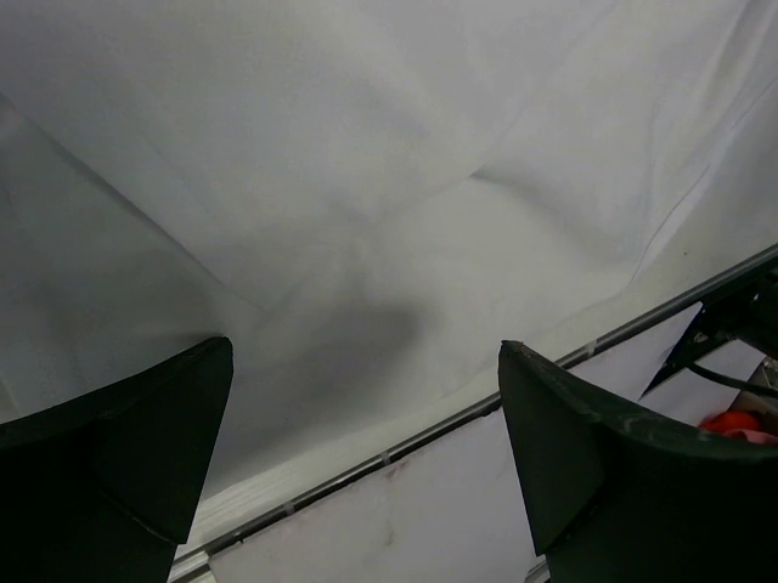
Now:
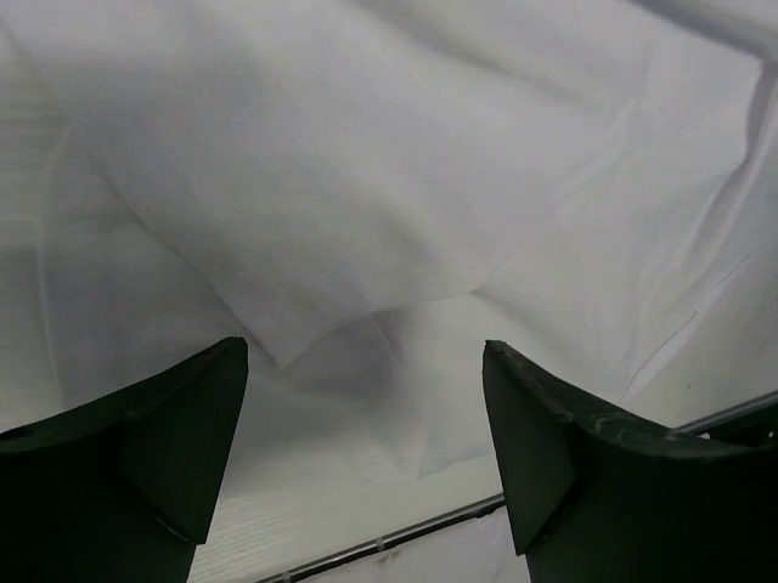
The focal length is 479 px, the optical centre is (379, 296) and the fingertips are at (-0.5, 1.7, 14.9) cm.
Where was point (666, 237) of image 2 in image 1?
[685, 76]
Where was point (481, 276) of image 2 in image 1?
[481, 155]
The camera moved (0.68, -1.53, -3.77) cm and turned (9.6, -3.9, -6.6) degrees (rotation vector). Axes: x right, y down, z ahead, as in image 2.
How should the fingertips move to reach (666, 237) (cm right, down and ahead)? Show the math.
Same point in image 1: (685, 76)
Lens distortion: small
With the camera's turn undone = (685, 76) rotated by (-9.6, 3.9, 6.6) degrees = (733, 196)
Disparity in x = 733 - 666 = 67 px
Pixels from centre = 733 - 379 = 354 px
Depth = (focal length * move right - pixels from centre * move ahead) / disparity = (479 * 0.68 - 354 * (-3.77)) / 67 = (325.72 - (-1334.58)) / 67 = 1660.3 / 67 = 24.8 cm
Right of the camera = (x - centre x) * depth / focal length = (666 - 379) * 24.8 / 479 = 14.9 cm
Down from the camera = (y - centre y) * depth / focal length = (237 - 296) * 24.8 / 479 = -3.1 cm
Offset = (right, down, depth) - fingertips = (14.9, -3.1, 24.8) - (-0.5, 1.7, 14.9) = (15.4, -4.8, 9.9) cm
Would closing now pinch that exact spot? no
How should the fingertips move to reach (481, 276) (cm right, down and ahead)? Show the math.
Same point in image 1: (481, 155)
Lens distortion: small
With the camera's turn undone = (481, 155) rotated by (-9.6, 3.9, 6.6) degrees = (523, 251)
Disparity in x = 523 - 481 = 42 px
Pixels from centre = 523 - 379 = 144 px
Depth = (focal length * move right - pixels from centre * move ahead) / disparity = (479 * 0.68 - 144 * (-3.77)) / 42 = (325.72 - (-542.88)) / 42 = 868.6 / 42 = 20.7 cm
Right of the camera = (x - centre x) * depth / focal length = (481 - 379) * 20.7 / 479 = 4.4 cm
Down from the camera = (y - centre y) * depth / focal length = (276 - 296) * 20.7 / 479 = -0.9 cm
Offset = (right, down, depth) - fingertips = (4.4, -0.9, 20.7) - (-0.5, 1.7, 14.9) = (4.9, -2.6, 5.8) cm
Would closing now pinch that exact spot? no
